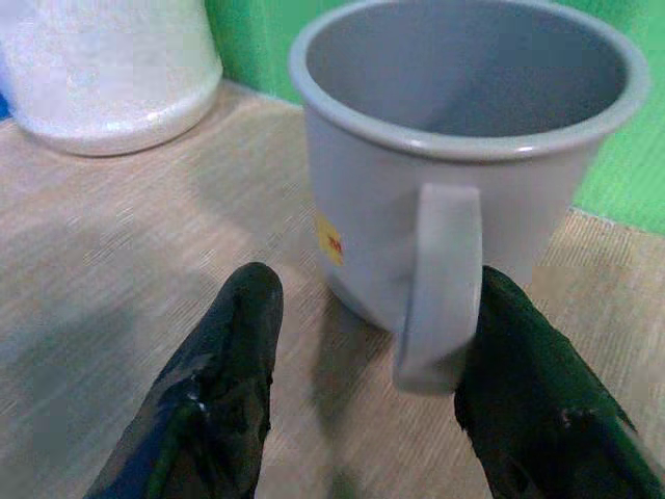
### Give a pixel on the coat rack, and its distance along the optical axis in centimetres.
This image doesn't seem to have a coat rack in it.

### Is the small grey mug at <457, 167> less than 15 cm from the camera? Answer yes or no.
yes

